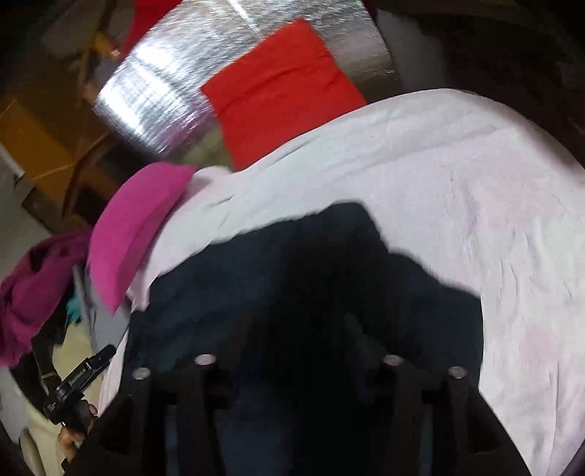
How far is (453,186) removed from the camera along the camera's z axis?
0.199m

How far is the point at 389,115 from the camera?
339mm

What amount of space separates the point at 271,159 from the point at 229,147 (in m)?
0.191

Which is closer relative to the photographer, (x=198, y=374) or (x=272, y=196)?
(x=198, y=374)

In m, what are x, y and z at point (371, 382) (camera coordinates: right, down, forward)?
(0.029, 0.048, 0.073)

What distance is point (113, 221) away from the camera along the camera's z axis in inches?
16.11

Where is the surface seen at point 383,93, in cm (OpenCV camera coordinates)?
(28.8, -53.1, 54.7)

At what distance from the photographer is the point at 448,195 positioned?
7.77 inches

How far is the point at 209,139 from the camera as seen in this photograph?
29.70 inches

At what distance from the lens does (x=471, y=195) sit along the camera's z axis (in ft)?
0.596

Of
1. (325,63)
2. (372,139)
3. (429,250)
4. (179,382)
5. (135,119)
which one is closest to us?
(179,382)

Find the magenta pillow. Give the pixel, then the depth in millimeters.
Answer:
(135, 226), 397 millimeters

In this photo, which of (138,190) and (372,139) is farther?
(138,190)

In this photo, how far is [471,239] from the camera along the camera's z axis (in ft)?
0.537

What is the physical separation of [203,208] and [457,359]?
19.43 inches

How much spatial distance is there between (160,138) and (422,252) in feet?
3.102

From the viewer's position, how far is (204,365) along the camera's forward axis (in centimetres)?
7.3

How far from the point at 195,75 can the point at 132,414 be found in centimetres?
88.0
